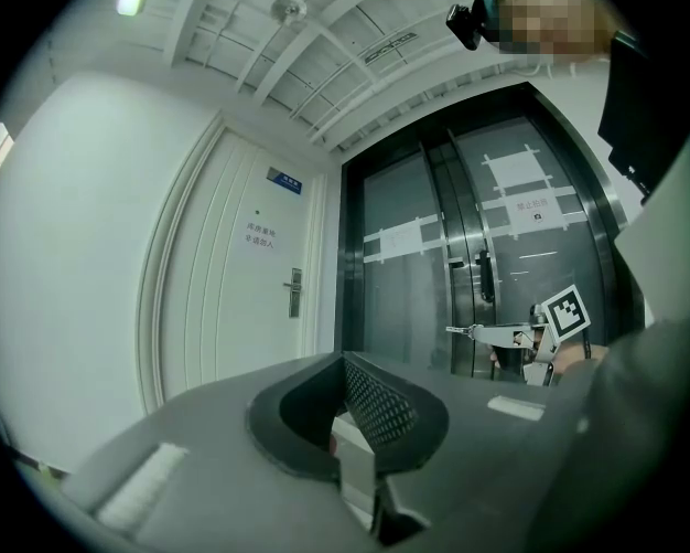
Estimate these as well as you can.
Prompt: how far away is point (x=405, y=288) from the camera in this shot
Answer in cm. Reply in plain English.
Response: Roughly 103.6 cm.

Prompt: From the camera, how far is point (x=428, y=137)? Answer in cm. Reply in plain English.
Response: 102.1 cm, roughly.

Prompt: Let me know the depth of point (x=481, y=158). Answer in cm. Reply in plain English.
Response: Roughly 74.3 cm from the viewpoint.

